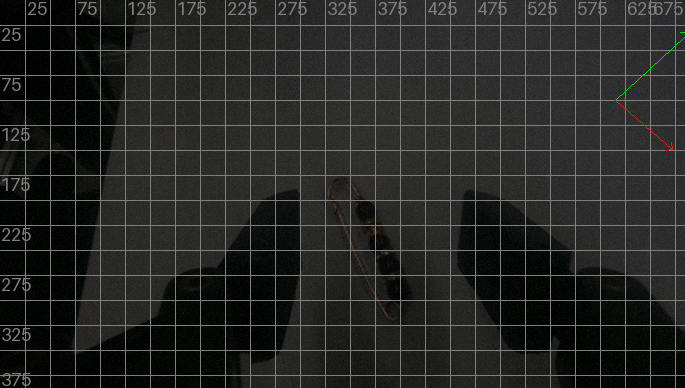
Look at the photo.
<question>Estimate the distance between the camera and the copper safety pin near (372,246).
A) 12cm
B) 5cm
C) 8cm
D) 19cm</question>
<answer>A</answer>
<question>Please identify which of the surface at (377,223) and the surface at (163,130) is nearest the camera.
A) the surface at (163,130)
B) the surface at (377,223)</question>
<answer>B</answer>
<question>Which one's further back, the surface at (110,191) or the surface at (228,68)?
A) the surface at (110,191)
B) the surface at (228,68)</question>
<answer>B</answer>
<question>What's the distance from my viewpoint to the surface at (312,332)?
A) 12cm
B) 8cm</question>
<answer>A</answer>
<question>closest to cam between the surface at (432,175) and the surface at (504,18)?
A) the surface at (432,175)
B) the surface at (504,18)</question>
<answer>A</answer>
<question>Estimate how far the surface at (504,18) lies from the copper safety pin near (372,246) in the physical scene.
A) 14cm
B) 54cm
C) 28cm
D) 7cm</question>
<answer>A</answer>
